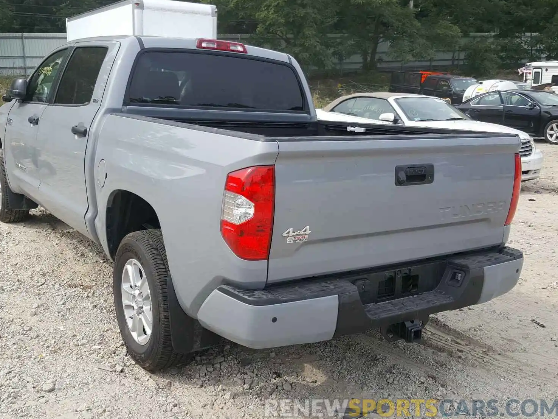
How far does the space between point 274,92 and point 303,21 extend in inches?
1198

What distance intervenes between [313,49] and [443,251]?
31766 mm

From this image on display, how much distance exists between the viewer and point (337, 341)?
13.4 ft

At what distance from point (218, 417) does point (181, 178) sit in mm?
1294

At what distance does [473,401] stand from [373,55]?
37315 mm

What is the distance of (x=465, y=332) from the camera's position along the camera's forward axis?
170 inches

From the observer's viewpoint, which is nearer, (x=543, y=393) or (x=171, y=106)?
(x=543, y=393)

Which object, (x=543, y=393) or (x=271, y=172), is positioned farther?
(x=543, y=393)

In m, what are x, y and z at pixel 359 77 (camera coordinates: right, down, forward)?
(5.25, -8.60, 38.14)

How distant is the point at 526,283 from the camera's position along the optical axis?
5390mm

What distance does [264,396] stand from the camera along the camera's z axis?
3.37 meters

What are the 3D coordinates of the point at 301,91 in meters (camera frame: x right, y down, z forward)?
(0.19, -1.03, 5.09)

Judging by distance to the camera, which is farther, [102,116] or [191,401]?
[102,116]

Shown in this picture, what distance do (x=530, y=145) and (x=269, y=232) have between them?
27.0 feet

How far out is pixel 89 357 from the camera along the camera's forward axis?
3.72m

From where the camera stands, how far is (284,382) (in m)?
3.53

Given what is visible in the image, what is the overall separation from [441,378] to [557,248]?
3.51m

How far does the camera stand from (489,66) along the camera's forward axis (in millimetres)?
40479

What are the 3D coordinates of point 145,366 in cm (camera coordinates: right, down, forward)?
(-79, 93, 346)

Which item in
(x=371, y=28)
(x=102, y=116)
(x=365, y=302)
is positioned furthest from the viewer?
(x=371, y=28)

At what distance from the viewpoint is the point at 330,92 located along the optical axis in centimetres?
3281

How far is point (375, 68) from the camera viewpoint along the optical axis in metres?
39.2

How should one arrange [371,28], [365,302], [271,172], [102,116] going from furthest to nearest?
[371,28] > [102,116] > [365,302] > [271,172]
